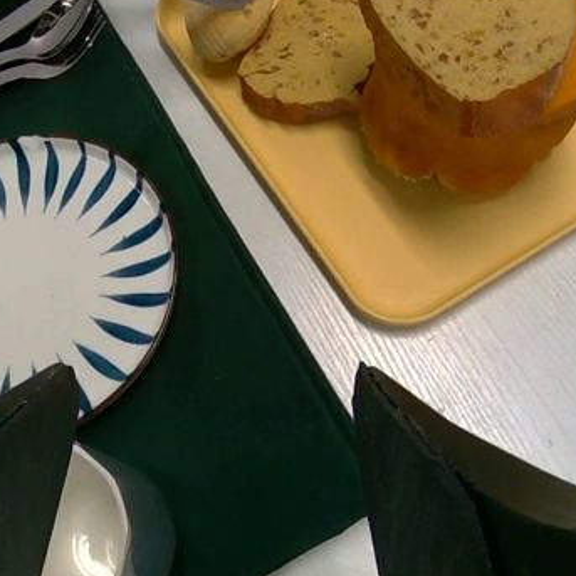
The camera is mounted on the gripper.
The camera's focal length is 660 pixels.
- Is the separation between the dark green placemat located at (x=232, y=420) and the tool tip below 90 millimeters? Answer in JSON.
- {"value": false}
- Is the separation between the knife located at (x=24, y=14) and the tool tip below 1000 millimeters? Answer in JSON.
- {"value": true}
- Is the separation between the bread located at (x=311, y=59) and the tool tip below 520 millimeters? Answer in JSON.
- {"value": true}
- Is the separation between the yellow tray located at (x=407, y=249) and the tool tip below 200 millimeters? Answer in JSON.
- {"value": false}
